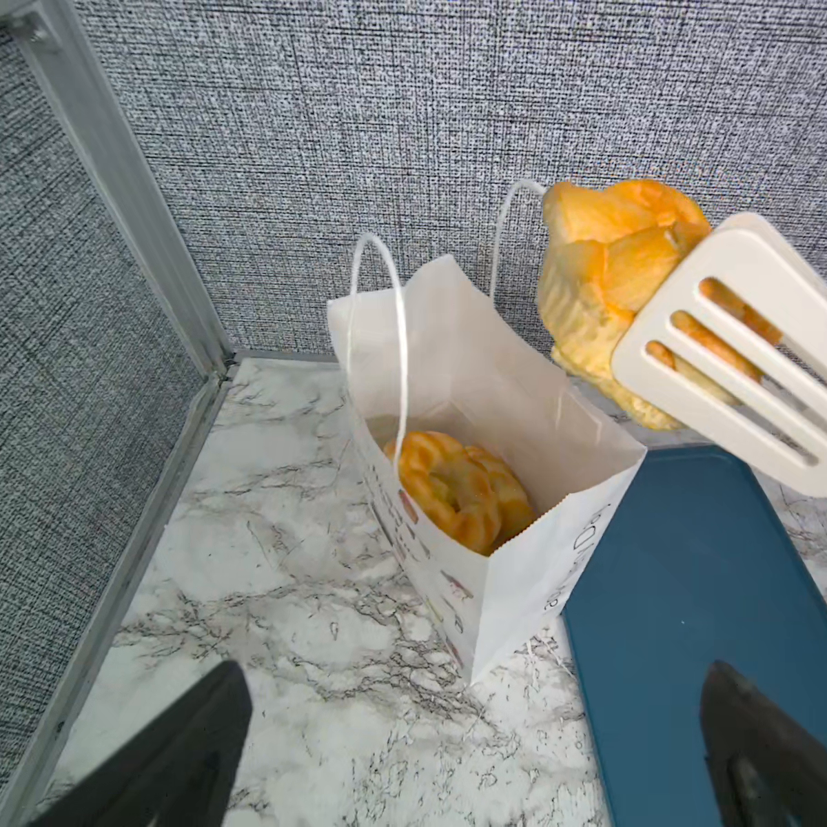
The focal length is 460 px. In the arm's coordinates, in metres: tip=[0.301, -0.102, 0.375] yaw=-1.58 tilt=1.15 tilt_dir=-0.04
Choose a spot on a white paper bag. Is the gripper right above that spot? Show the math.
White paper bag: at (488, 391)
Spot straight below the gripper: (442, 790)
Offset right in the picture ~ 0.034 m
Offset up in the picture ~ 0.260 m
Picture right, in the arm's axes = (cos(yaw), sin(yaw)) = (cos(-1.58), sin(-1.58)) = (-0.009, -1.000)
Picture up, in the arm's axes = (-sin(yaw), cos(yaw)) = (1.000, -0.009)
Move = offset right * picture right + offset up * picture up = 0.034 * (-0.009, -1.000) + 0.260 * (1.000, -0.009) = (0.260, -0.036) m
Target = tip + move = (0.301, -0.102) + (0.260, -0.036) = (0.561, -0.138) m
Length of the move = sqrt(0.260**2 + (-0.036)**2) = 0.262 m
Lined up (within 0.02 m)? 0.262 >= 0.02, so no
